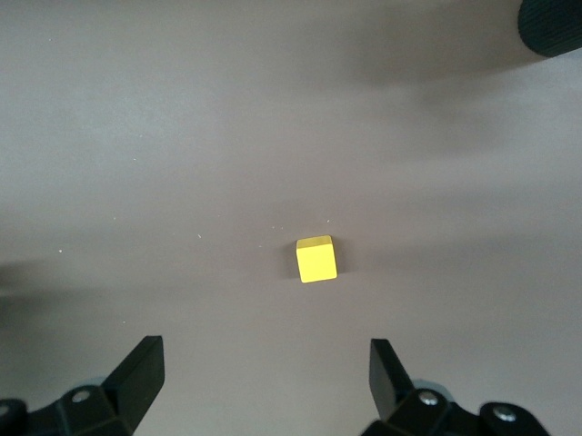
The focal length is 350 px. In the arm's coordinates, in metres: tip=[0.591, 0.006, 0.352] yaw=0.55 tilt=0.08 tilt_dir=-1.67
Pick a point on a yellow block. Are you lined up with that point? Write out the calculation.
Yellow block: pixel (316, 258)
Spot straight below the gripper: (295, 216)
Gap right in the image ≈ 0.028 m
Gap up in the image ≈ -0.049 m
Image right, in the arm's axes = (cos(yaw), sin(yaw)) = (cos(0.55), sin(0.55)) = (0.853, 0.523)
Image up, in the arm's axes = (-sin(yaw), cos(yaw)) = (-0.523, 0.853)
Move = gap right * image right + gap up * image up = 0.028 * (0.853, 0.523) + (-0.049) * (-0.523, 0.853) = (0.050, -0.027) m
Goal = tip + move = (0.591, 0.006) + (0.050, -0.027) = (0.641, -0.021) m
Length of the move = sqrt(0.050^2 + (-0.027)^2) = 0.057 m
Lined up (within 0.02 m)? 0.057 >= 0.02, so no
